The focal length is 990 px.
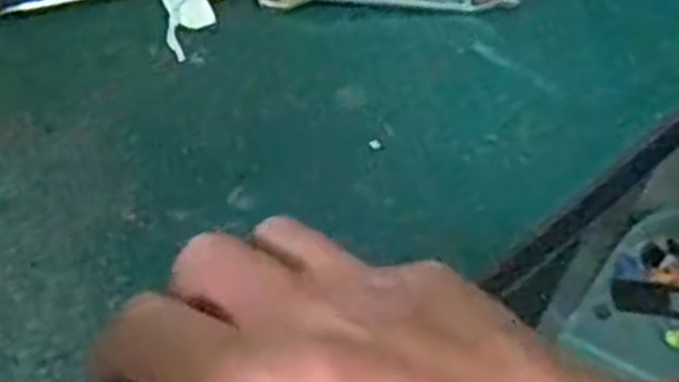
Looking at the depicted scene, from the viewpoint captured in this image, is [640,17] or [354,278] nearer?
[354,278]

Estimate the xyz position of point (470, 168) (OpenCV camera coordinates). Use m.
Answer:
(0.053, -0.009, 0.415)

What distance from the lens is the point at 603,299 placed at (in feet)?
4.546

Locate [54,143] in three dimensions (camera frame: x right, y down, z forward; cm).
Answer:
(-11.5, -1.9, 39.1)

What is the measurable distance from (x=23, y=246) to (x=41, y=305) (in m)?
0.027

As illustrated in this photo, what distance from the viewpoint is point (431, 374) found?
216 mm

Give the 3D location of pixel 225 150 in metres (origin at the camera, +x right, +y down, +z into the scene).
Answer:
(-0.047, -0.017, 0.400)

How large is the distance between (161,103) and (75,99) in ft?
0.120

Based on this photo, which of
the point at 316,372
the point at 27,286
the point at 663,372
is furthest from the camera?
the point at 663,372

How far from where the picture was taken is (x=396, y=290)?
239 millimetres

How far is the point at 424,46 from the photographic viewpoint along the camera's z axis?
0.454 m

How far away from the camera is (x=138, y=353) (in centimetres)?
23.1

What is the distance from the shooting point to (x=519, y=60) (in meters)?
0.463

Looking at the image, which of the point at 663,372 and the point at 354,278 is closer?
the point at 354,278

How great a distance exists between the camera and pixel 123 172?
38.6cm

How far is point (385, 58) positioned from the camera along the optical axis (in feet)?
1.464

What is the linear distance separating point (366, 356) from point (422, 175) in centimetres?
20.0

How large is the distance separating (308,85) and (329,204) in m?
0.064

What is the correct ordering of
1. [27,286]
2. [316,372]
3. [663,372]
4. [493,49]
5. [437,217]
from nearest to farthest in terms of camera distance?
[316,372], [27,286], [437,217], [493,49], [663,372]

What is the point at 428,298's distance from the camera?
0.239 m

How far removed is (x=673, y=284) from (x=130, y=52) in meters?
1.163

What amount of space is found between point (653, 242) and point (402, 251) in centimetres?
117.7

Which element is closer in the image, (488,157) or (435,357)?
(435,357)
